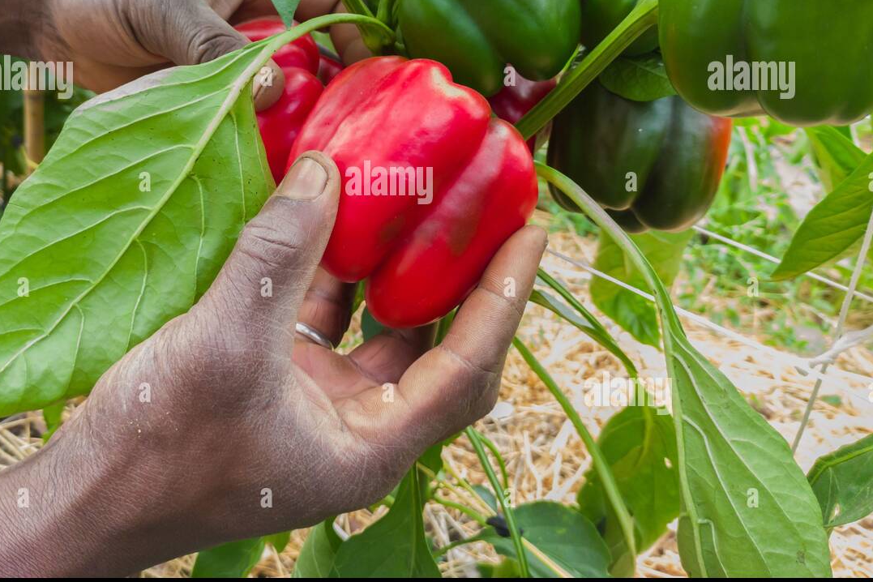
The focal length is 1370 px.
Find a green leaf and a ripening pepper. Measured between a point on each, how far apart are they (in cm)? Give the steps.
Green leaf: at (723, 454), depth ~ 44.9 cm
Ripening pepper: at (417, 186), depth ~ 45.1 cm
Offset across the image ~ 13.4 cm
Depth offset = 45.1 - 44.9 = 0.2 cm
Total distance = sqrt(offset across the image**2 + depth offset**2) = sqrt(13.4**2 + 0.2**2) = 13.4 cm
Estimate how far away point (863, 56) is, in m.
0.415
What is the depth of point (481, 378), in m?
0.458
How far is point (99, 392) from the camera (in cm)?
42.6
